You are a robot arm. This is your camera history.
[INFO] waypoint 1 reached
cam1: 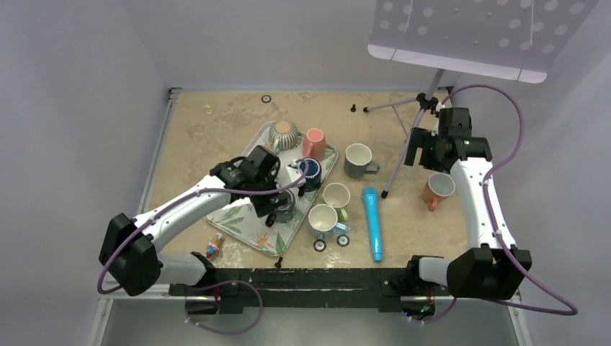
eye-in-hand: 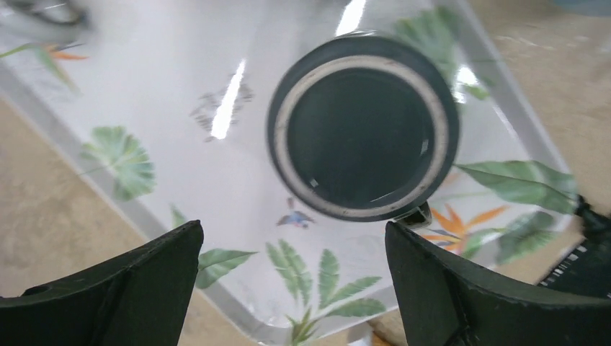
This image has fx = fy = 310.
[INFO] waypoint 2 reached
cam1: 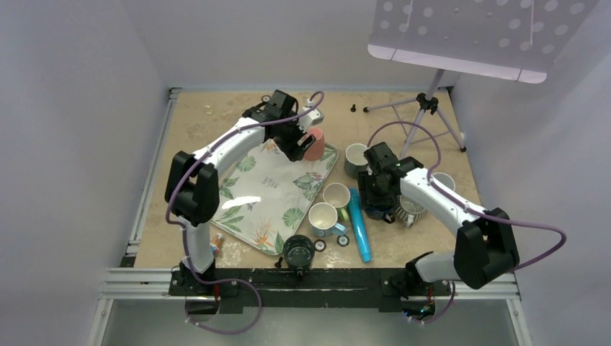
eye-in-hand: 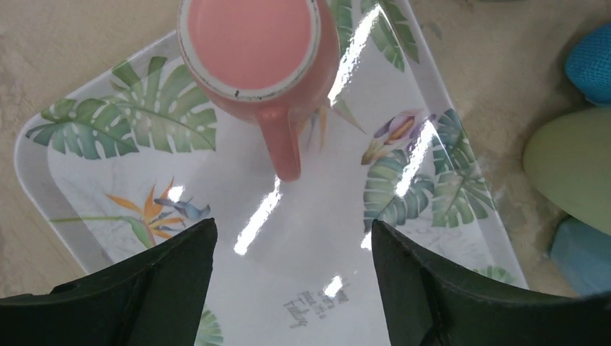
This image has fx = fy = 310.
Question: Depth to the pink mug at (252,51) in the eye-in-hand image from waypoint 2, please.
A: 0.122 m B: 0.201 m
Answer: A

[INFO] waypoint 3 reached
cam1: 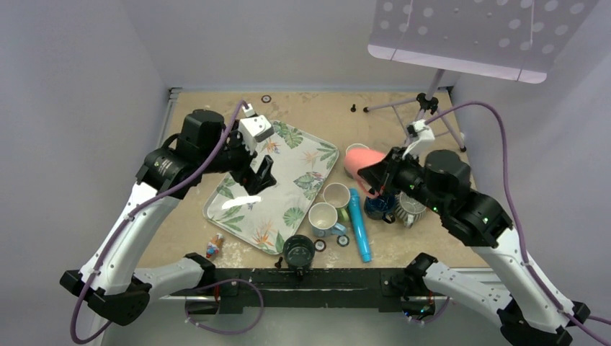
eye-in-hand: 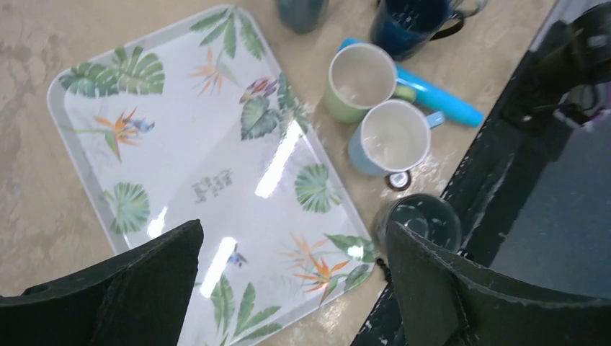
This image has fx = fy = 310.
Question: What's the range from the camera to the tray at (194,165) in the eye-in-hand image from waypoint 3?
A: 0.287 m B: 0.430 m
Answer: B

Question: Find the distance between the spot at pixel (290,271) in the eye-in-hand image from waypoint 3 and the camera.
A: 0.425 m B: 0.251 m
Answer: A

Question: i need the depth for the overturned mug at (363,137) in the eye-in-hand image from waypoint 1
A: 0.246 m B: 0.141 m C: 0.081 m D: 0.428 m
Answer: B

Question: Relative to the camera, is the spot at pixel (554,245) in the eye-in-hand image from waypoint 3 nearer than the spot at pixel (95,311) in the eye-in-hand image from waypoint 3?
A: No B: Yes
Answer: A

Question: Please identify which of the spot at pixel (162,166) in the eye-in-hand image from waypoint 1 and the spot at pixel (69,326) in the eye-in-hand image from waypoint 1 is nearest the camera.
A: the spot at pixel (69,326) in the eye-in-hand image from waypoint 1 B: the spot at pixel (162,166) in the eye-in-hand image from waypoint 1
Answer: A

